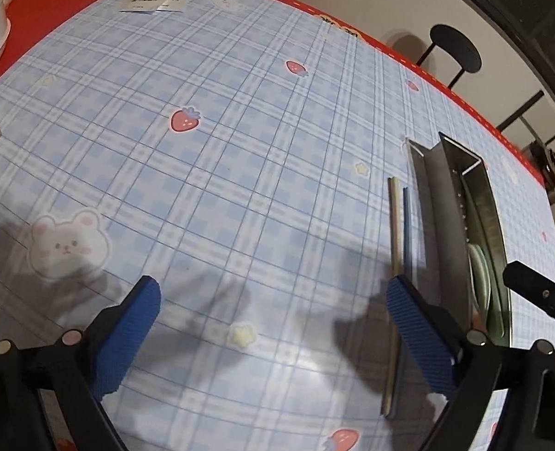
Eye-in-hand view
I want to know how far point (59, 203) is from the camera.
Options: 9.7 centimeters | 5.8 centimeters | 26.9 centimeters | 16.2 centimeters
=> 16.2 centimeters
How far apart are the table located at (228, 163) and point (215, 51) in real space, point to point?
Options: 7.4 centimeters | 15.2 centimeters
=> 15.2 centimeters
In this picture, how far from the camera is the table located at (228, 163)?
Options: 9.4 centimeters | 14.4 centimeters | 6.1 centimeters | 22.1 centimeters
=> 22.1 centimeters
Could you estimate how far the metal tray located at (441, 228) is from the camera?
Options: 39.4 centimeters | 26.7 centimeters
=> 26.7 centimeters
